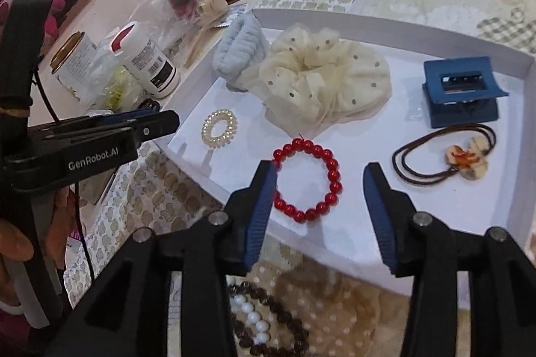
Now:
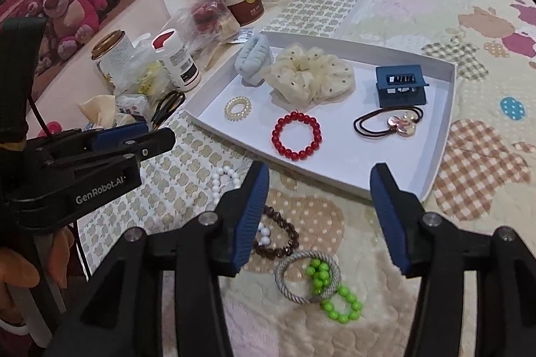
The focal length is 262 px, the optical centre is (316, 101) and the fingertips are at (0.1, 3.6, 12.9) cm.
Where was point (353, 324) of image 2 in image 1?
out of view
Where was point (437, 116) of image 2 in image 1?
[514, 139]
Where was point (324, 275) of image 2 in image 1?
out of view
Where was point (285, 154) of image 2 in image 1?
[285, 212]
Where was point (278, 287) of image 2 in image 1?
out of view
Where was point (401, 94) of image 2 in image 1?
[465, 107]
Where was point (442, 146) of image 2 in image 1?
[532, 193]
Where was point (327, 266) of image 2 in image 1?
out of view
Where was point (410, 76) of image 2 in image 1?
[474, 76]
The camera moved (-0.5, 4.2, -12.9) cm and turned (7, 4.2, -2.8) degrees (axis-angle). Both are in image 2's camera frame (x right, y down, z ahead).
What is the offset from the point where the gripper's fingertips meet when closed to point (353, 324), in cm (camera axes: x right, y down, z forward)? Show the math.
Same point in image 1: out of view, so can't triangulate
Depth by eye ≈ 16.4 cm
Right of the camera ≈ 3.2 cm
Down from the camera ≈ 19.3 cm
Offset = (right, down, depth) - fingertips = (3.2, 19.3, 16.4) - (0.1, 3.6, 12.9) = (3.1, 15.7, 3.5) cm
Between the fingers? no
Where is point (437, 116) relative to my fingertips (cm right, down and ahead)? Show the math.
Same point in image 1: (514, 139)
Lens distortion: too large to triangulate
Depth by eye ≈ 30.2 cm
Right of the camera ≈ 15.2 cm
Down from the camera ≈ 1.9 cm
Offset = (right, down, depth) - fingertips = (15.2, 1.9, 30.2) - (0.1, 3.6, 12.9) = (15.1, -1.7, 17.3) cm
Between the fingers? no
